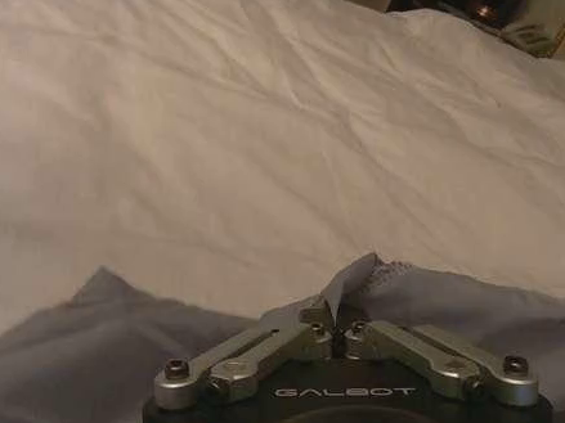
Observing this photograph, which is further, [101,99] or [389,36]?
[389,36]

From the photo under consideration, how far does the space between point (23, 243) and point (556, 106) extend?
111.0cm

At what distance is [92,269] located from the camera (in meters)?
0.325

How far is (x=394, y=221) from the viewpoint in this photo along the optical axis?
0.532 meters

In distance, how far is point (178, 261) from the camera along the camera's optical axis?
0.368 meters

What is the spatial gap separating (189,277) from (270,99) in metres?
0.313

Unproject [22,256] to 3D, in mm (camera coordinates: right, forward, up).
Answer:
(-155, 309, -27)

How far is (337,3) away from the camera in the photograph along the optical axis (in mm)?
1451

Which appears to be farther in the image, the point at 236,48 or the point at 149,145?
the point at 236,48

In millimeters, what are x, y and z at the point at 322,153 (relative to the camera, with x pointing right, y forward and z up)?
(44, 560, 64)

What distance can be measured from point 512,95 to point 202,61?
817 millimetres

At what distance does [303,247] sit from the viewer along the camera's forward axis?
43.3 centimetres

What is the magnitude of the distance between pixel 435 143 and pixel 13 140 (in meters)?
0.547

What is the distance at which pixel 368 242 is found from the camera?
1.571ft

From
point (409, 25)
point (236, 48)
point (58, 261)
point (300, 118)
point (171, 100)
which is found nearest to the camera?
point (58, 261)

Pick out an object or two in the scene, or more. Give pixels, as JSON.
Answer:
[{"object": "grey cloth", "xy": [467, 323]}]

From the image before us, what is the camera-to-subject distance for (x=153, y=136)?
46.7 centimetres

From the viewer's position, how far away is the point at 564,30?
227.9 cm
